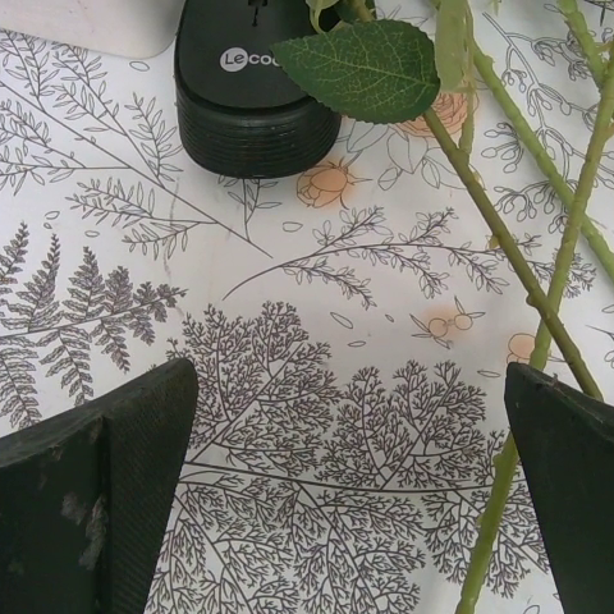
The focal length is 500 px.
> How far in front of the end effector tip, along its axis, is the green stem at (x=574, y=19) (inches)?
5.3 inches
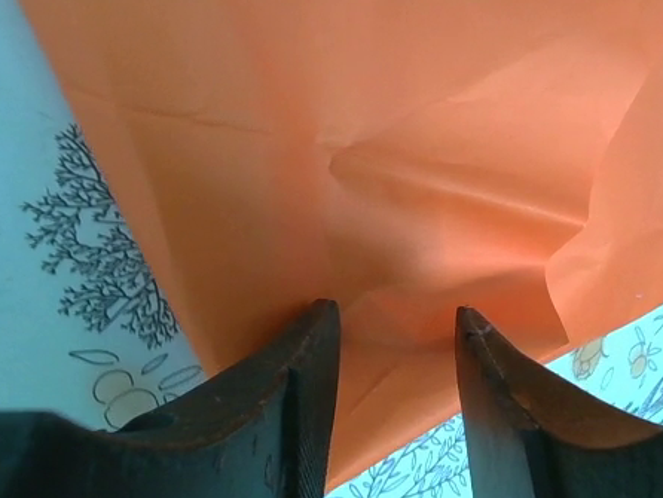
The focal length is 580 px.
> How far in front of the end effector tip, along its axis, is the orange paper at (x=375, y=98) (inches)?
1.4 inches
